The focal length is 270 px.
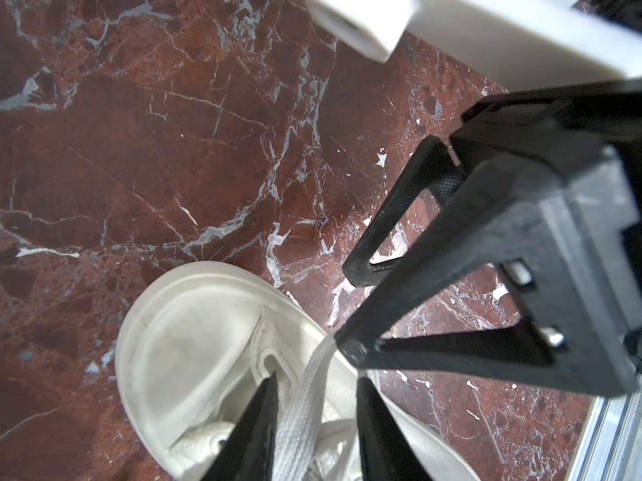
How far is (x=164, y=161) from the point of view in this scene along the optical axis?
168 mm

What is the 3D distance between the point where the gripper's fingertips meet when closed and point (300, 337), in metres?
0.047

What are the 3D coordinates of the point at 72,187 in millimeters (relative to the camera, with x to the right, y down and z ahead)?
(-141, -28, 151)

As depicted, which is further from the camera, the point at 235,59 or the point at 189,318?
the point at 235,59

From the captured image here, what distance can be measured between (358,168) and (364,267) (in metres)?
0.092

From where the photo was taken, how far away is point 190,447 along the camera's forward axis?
119mm

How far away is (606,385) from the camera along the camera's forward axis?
0.074m

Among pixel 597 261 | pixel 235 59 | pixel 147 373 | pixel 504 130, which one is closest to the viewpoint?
pixel 597 261

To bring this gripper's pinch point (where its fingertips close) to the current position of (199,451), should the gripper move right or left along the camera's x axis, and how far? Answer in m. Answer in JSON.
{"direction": "left", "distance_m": 0.052}

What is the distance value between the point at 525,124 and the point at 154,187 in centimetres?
18.3

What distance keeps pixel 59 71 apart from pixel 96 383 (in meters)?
0.168

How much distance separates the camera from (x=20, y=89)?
14.8 centimetres

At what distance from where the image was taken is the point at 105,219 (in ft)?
0.509

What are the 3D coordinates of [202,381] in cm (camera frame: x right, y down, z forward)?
(-5.2, 5.8, 11.8)

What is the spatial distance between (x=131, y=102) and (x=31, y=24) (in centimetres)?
6.2

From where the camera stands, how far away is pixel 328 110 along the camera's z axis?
0.208 m

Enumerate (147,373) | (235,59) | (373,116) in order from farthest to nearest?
1. (373,116)
2. (235,59)
3. (147,373)

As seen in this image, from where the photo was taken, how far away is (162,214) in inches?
6.48

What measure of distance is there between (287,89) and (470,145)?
147 millimetres

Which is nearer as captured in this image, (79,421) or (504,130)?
(504,130)

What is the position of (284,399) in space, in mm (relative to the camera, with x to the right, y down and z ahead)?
(-17, 67, 123)

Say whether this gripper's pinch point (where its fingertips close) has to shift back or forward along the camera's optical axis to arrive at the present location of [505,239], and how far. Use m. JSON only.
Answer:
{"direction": "back", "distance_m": 0.030}

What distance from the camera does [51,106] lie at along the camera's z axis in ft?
0.497

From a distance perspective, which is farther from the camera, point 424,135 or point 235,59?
point 424,135

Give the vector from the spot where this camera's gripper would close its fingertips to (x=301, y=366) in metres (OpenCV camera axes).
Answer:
(-0.008, 0.008, 0.039)

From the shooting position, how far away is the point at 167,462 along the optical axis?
119mm

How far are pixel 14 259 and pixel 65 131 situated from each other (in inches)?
2.77
